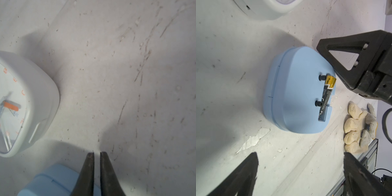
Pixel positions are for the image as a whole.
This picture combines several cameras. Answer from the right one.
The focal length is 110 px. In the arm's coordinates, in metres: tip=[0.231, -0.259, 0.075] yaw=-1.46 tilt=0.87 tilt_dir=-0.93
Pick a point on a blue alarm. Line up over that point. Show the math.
Blue alarm: pixel (297, 91)
Spot straight below the gripper: (268, 138)
Offset right in the picture ≈ 0.010 m
Offset up in the picture ≈ 0.054 m
Picture right, in the arm's axes = (cos(yaw), sin(yaw)) = (cos(-1.46), sin(-1.46)) = (0.111, -0.994)
Picture up, in the arm's axes = (-sin(yaw), cos(yaw)) = (0.994, 0.111)
Move = offset right × picture right + offset up × picture up = 0.010 × (0.111, -0.994) + 0.054 × (0.994, 0.111) = (0.055, -0.004) m
Target = tip + move = (0.231, -0.259) + (0.055, -0.004) = (0.286, -0.263) m
Length of the move = √(0.055² + (-0.004)²) = 0.055 m
Lined up before the move (within 0.02 m)? 0.055 ≥ 0.02, so no
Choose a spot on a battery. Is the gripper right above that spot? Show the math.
Battery: pixel (327, 95)
Spot straight below the gripper: (268, 138)
Offset right in the picture ≈ 0.058 m
Offset up in the picture ≈ 0.049 m
Picture right, in the arm's axes = (cos(yaw), sin(yaw)) = (cos(-1.46), sin(-1.46)) = (0.111, -0.994)
Picture up, in the arm's axes = (-sin(yaw), cos(yaw)) = (0.994, 0.111)
Move = offset right × picture right + offset up × picture up = 0.058 × (0.111, -0.994) + 0.049 × (0.994, 0.111) = (0.055, -0.052) m
Target = tip + move = (0.231, -0.259) + (0.055, -0.052) = (0.286, -0.311) m
Length of the move = √(0.055² + (-0.052)²) = 0.076 m
Lined up (within 0.02 m)? 0.076 ≥ 0.02, so no
